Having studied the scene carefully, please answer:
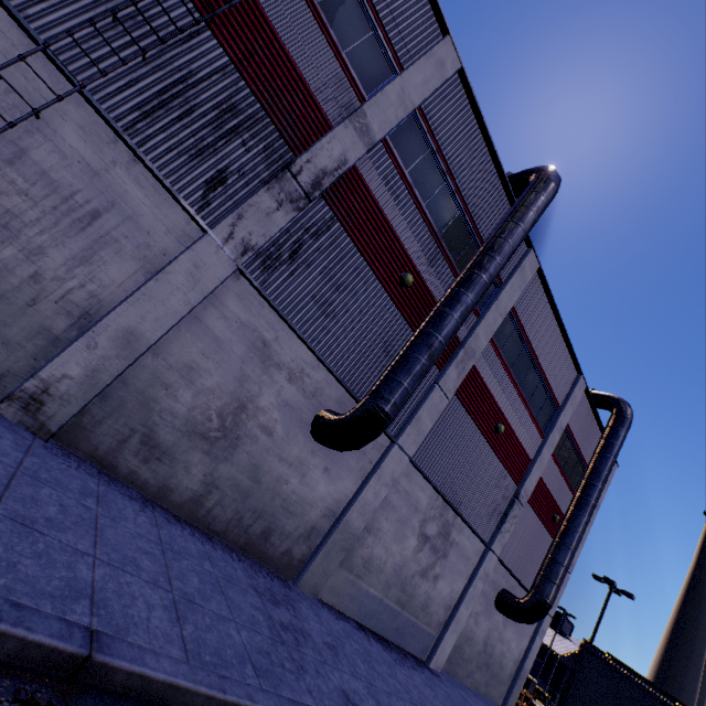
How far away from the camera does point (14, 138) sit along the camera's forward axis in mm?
5918

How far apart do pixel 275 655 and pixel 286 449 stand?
4380mm

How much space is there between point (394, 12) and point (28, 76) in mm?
9164

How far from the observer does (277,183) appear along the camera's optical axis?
27.2 ft

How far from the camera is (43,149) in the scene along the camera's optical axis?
6133mm

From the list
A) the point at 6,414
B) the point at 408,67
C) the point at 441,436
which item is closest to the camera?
the point at 6,414

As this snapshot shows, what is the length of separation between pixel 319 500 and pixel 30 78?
1074cm

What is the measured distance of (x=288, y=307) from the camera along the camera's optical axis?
8.99m

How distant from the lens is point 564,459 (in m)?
18.9

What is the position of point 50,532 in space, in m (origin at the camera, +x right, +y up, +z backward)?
(-3.69, -2.18, -4.30)

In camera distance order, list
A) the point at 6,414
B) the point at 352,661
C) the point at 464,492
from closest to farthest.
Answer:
1. the point at 6,414
2. the point at 352,661
3. the point at 464,492

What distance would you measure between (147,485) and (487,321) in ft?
38.8

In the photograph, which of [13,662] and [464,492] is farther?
[464,492]

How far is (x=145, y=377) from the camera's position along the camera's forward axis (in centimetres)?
734

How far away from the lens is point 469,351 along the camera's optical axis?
13.0m

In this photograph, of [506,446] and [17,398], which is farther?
[506,446]

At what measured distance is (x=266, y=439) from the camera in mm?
9008

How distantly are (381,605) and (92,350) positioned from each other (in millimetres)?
11669

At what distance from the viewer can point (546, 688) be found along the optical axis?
4266 centimetres

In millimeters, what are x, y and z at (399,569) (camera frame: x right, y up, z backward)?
(1633, -7551, -12297)

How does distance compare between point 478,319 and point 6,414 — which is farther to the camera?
point 478,319

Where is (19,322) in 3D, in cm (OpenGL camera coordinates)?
(-583, 53, -617)

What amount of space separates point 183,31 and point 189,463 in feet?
29.1
